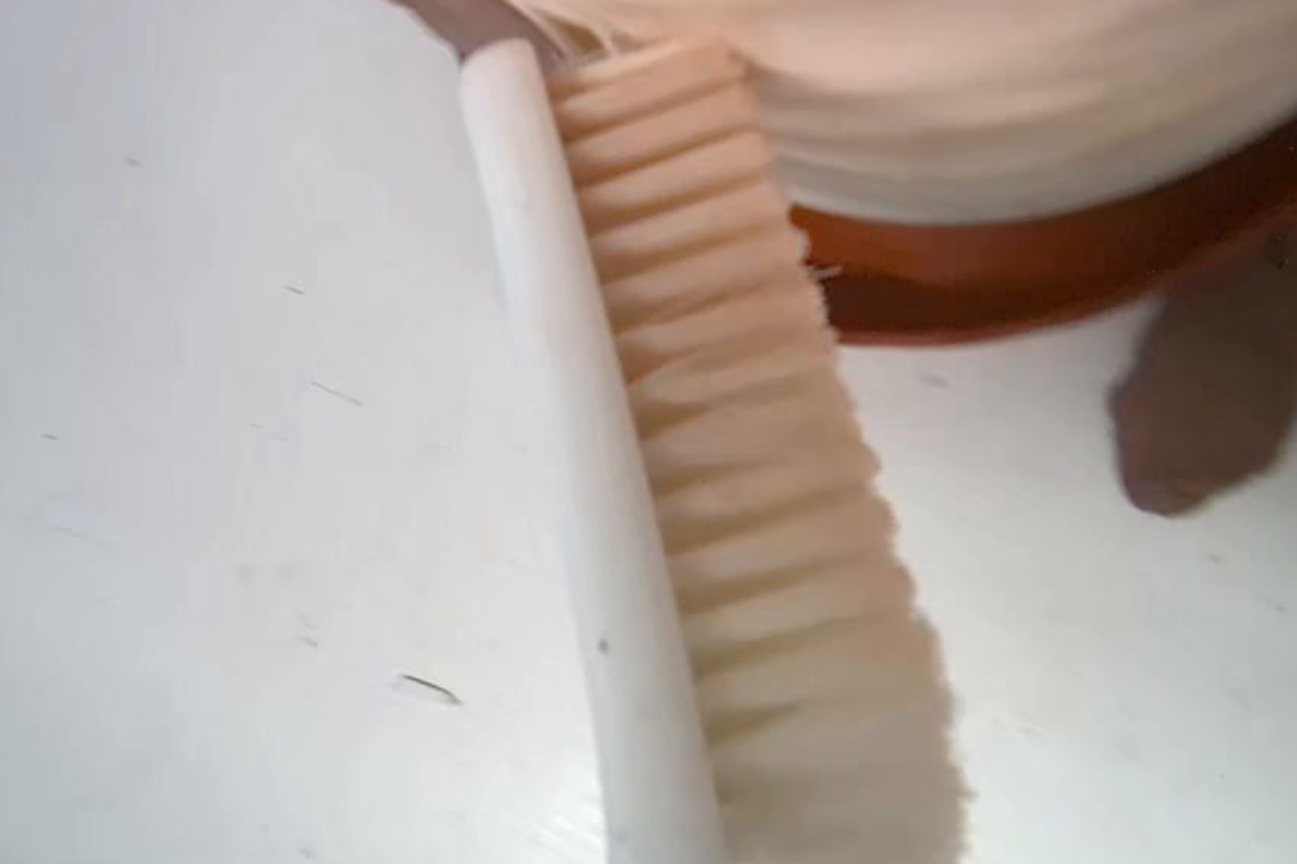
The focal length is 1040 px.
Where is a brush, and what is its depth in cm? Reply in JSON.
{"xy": [759, 652], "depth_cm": 8.6}
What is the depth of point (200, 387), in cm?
27.4
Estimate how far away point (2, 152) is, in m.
0.296
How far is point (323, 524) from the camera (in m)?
0.263
